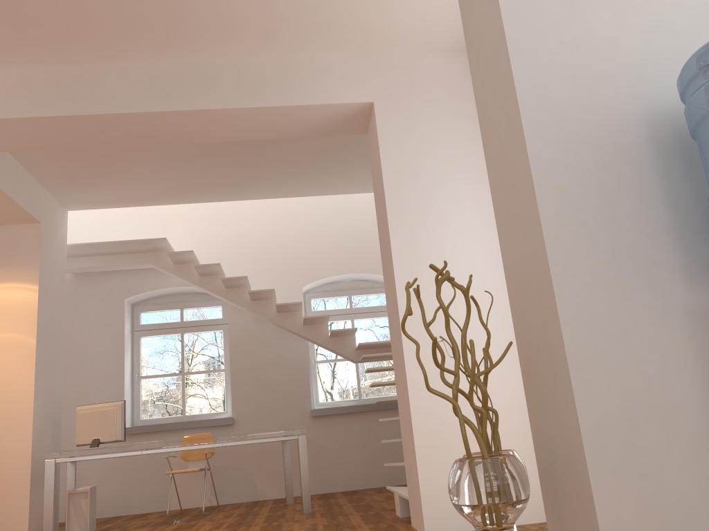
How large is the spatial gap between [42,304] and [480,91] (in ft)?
17.6

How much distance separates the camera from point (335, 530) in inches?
171

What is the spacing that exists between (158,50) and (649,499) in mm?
4117

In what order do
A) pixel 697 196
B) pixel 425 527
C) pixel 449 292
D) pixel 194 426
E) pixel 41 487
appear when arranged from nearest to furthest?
1. pixel 697 196
2. pixel 425 527
3. pixel 449 292
4. pixel 41 487
5. pixel 194 426

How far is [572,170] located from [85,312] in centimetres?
737

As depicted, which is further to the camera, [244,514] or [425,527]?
[244,514]

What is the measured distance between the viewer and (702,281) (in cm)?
169

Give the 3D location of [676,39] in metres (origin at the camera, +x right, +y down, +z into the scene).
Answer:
(1.00, -0.70, 1.91)

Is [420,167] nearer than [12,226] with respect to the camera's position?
Yes

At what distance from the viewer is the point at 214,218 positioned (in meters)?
8.33

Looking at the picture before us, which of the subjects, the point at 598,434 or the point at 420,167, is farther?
the point at 420,167

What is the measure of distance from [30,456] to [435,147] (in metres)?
4.51

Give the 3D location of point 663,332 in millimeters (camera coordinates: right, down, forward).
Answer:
(826, 178, 1640)

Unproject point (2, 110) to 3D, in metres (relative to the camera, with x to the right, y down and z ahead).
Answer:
(-2.46, -1.09, 4.29)

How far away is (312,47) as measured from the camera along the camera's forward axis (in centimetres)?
449

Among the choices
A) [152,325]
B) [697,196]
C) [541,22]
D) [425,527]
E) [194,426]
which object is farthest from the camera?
[152,325]

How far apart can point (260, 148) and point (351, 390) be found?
5.15 metres

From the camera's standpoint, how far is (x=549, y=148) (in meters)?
1.77

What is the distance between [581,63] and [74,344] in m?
7.40

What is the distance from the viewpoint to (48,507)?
5.09 m

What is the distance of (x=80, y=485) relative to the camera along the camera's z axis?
23.9 feet

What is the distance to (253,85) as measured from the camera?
450 centimetres

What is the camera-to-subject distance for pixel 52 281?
634 centimetres
